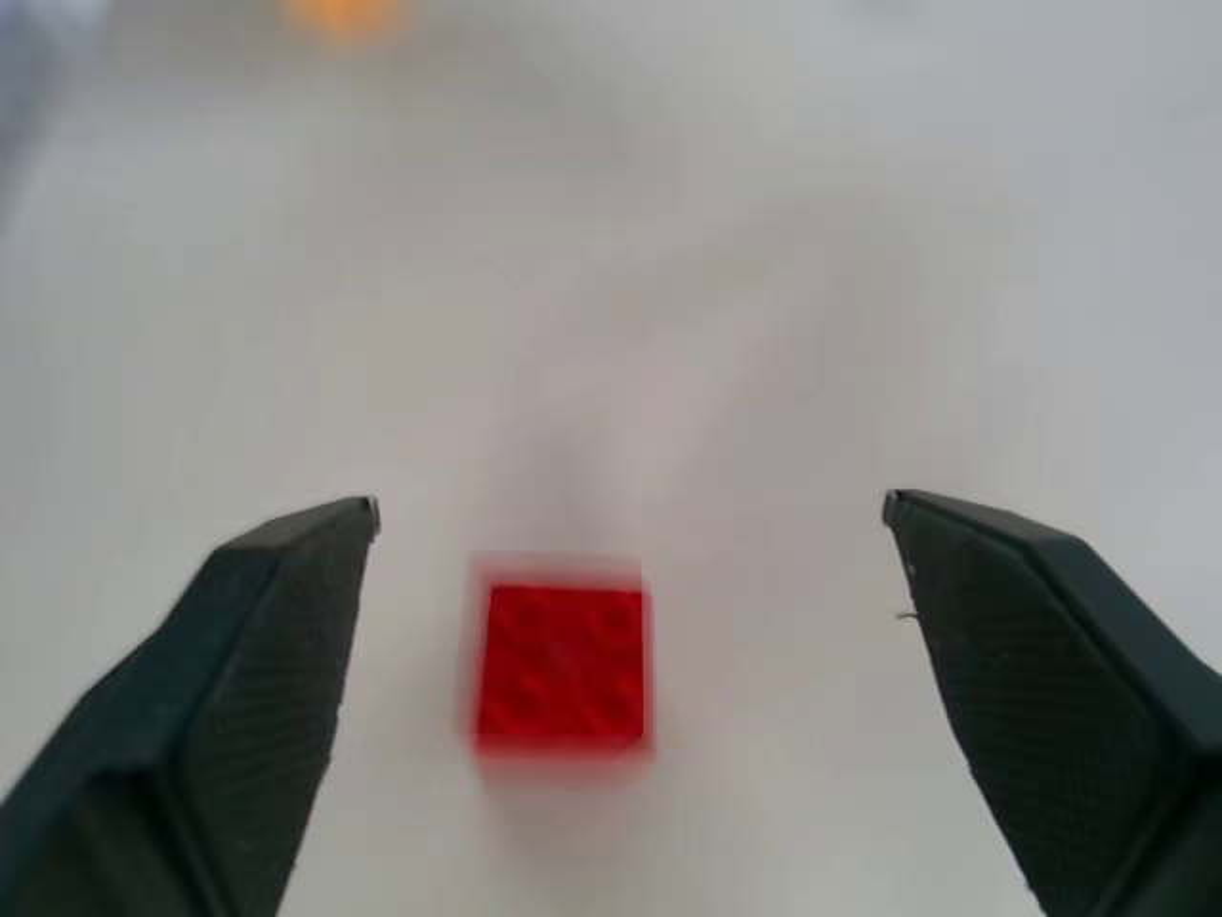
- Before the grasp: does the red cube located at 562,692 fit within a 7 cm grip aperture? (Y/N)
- Y
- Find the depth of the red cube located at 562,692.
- The depth is 4.9 in.
